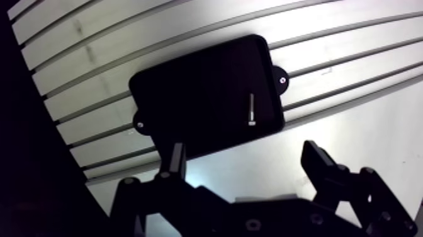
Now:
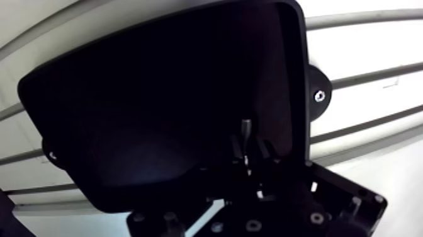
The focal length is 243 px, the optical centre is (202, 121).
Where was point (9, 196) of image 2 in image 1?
[84, 172]
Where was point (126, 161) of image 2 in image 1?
[187, 121]
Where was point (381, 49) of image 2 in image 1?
[314, 53]
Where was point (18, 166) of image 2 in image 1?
[104, 140]
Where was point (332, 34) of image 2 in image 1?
[284, 50]
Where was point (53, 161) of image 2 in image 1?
[139, 129]
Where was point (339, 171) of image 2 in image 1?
[306, 127]
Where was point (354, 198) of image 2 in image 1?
on the gripper
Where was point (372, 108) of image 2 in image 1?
[318, 87]
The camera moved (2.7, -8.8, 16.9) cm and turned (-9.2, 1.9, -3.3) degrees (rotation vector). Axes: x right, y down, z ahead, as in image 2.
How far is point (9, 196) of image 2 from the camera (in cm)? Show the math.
In image 1: (84, 172)
Lens distortion: too large to triangulate
Depth by eye ≈ 24.2 cm
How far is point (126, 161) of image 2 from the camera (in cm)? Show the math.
In image 1: (187, 121)
Lens distortion: small
Without the rotation = (187, 121) rotated by (9.2, -1.9, 3.3) degrees = (180, 80)
Disparity in y = 80 - 161 = -81 px
Pixels from centre = 80 - 121 = -41 px
Depth = (focal length × move down - pixels from centre × move ahead) / disparity = (243 × (-8.8) - (-41) × 16.9) / (-81) = (-2138.4 - (-692.9)) / (-81) = -1445.5 / (-81) = 17.8 cm
